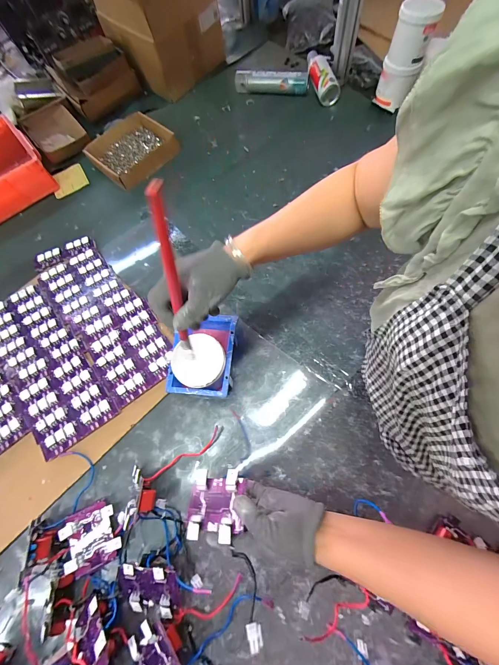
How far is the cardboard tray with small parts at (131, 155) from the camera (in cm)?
83.0
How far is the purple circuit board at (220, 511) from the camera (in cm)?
39.7
